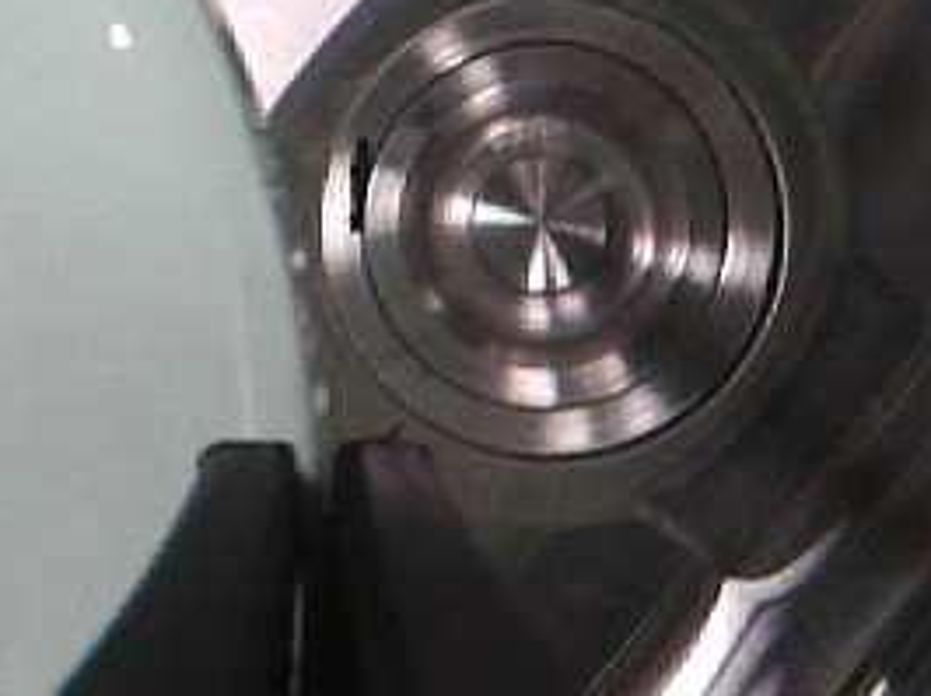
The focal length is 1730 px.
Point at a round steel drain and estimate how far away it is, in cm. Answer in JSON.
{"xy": [551, 229], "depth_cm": 41.7}
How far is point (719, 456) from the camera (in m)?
0.399
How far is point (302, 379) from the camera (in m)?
0.128
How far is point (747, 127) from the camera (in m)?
0.408
